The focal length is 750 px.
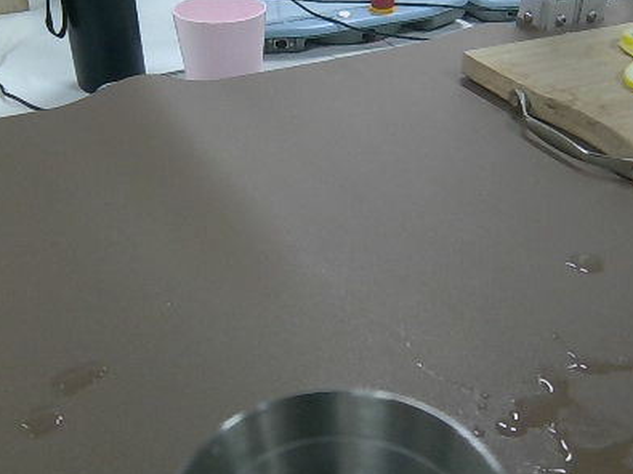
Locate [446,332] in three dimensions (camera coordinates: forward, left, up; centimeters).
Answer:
(30.0, -5.2, -3.8)

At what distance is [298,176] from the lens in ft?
1.327

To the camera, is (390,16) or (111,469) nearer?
(111,469)

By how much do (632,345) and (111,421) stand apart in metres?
0.200

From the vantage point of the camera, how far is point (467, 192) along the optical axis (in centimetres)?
39.1

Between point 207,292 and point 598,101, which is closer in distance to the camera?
point 207,292

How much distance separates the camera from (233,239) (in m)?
0.355

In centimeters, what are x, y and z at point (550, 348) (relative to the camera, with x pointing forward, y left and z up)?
(29.1, -9.2, -4.4)

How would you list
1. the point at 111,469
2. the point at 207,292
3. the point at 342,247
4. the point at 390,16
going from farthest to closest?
1. the point at 390,16
2. the point at 342,247
3. the point at 207,292
4. the point at 111,469

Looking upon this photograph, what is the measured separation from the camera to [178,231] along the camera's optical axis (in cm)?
36.2

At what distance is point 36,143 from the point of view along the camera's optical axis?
0.441 m

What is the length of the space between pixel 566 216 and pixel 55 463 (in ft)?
0.850

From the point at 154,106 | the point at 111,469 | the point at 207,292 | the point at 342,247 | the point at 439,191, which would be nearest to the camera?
the point at 111,469

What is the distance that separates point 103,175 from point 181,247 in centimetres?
8.7

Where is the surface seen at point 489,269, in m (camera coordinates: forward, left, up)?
(0.334, -0.078, -0.015)

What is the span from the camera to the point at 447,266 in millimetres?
337

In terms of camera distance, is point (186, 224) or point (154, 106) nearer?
point (186, 224)

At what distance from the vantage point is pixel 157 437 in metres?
0.255

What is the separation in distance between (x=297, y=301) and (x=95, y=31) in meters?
0.515

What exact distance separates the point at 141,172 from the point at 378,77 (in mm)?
196

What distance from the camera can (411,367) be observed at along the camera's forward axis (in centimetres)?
28.3

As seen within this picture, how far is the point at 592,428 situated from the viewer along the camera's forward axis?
0.847ft

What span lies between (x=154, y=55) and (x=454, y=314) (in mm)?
642
